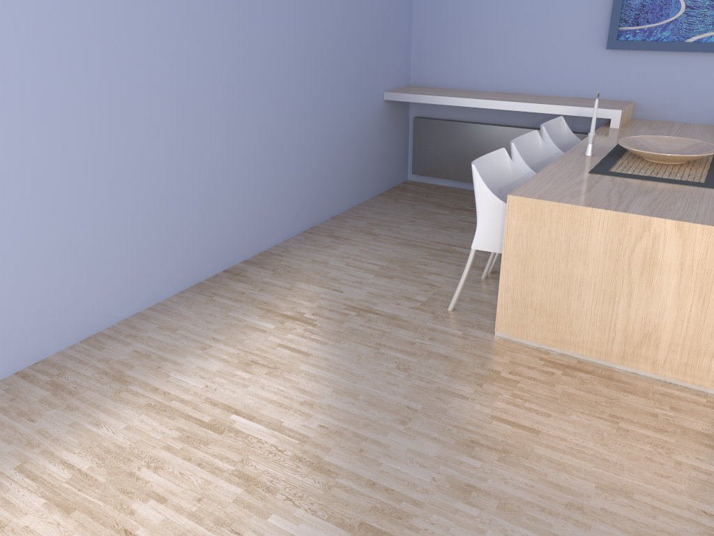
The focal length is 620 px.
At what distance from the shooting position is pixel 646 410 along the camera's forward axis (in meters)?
2.49

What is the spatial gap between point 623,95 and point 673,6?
0.65 m

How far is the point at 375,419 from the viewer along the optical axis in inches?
96.4

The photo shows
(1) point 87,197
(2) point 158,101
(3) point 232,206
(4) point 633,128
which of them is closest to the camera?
(1) point 87,197

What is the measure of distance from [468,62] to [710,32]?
1722 millimetres

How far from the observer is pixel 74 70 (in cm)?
271

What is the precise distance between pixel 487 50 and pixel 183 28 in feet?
8.70

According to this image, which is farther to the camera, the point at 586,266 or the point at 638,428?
the point at 586,266

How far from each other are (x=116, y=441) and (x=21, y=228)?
1032 millimetres

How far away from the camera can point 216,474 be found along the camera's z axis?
2168mm

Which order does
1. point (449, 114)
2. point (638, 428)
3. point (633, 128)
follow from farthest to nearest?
point (449, 114) → point (633, 128) → point (638, 428)

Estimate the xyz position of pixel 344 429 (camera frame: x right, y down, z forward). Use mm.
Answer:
(-50, 624, 2390)

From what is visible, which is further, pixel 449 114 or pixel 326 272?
pixel 449 114

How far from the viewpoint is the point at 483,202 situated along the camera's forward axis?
3021 mm

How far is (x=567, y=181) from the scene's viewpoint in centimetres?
296

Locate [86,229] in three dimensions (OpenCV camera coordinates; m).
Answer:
(-1.28, -0.18, 2.93)

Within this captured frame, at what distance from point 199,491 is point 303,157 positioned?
105 inches

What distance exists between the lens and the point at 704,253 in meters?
2.42

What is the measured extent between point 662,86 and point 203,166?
3.22m

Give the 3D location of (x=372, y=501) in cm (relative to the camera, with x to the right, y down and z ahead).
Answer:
(5, 77, 205)

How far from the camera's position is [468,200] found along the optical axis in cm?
511

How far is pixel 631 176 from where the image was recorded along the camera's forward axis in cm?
303

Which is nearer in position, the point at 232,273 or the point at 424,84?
the point at 232,273
